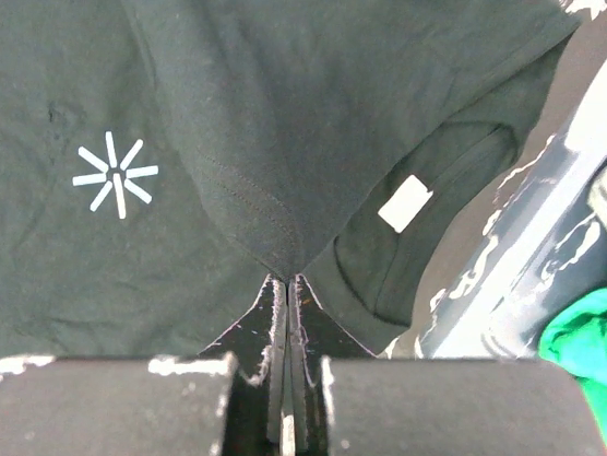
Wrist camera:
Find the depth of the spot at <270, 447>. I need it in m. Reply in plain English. Measured from the camera, the spot at <270, 447> is 0.062 metres away.
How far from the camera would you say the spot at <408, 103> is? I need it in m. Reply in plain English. Along the camera's viewing axis, the spot at <408, 103> is 0.271 metres out.
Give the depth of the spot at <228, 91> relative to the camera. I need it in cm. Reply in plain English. Along the camera's viewing axis, the spot at <228, 91> is 24.6 centimetres out.
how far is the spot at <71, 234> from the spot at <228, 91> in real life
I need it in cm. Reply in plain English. The actual distance between the spot at <228, 91> and the spot at <71, 234> is close to 14.2 centimetres.
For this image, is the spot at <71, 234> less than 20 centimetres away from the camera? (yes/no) no
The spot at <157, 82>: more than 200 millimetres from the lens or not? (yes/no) yes
